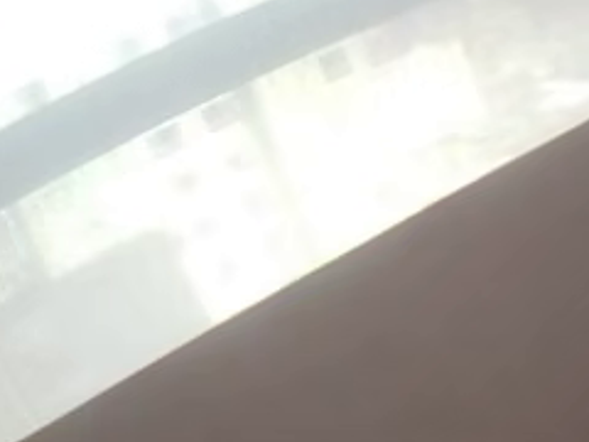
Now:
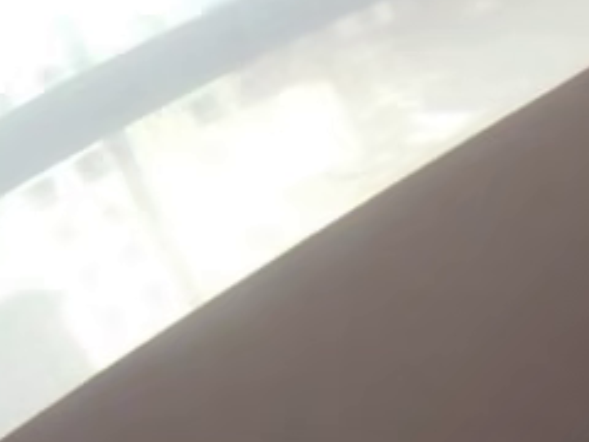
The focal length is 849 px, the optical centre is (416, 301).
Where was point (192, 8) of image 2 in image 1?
out of view
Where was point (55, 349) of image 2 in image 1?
[173, 293]
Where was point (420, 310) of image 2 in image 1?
[558, 276]
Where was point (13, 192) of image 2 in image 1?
[139, 137]
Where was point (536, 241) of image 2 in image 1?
out of view
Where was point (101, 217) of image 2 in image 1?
[228, 166]
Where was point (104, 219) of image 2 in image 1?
[231, 169]
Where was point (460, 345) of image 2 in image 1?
out of view
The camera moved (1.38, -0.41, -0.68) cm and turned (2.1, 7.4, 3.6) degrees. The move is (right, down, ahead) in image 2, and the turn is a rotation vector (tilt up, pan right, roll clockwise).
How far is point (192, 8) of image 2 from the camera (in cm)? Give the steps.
In image 1: out of view, so can't triangulate
Depth by eye ≈ 74.7 cm
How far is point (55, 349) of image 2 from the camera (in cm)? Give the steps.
In image 1: (173, 293)
Lens distortion: too large to triangulate
Depth by eye ≈ 69.3 cm
